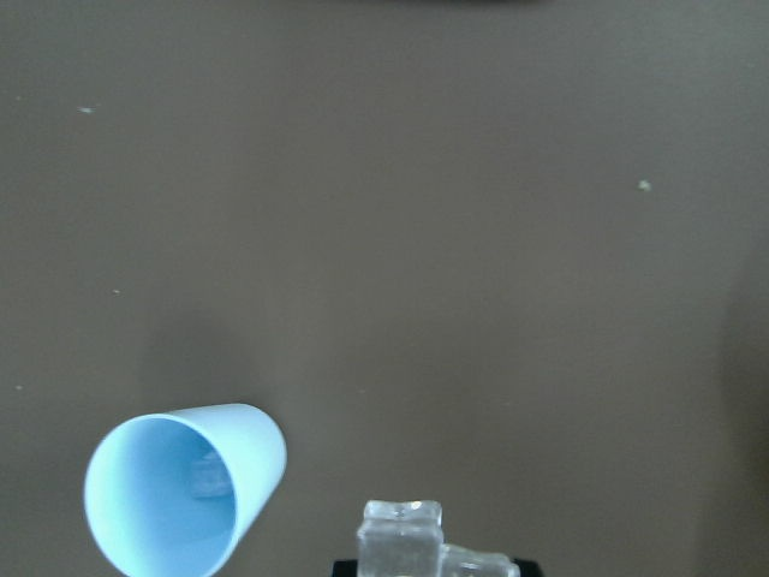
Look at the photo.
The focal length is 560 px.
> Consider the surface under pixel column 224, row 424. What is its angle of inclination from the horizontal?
82°
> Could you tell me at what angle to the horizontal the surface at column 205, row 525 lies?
83°
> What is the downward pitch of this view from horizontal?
79°
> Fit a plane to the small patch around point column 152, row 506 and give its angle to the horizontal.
84°
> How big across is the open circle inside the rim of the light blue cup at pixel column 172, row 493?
70 mm
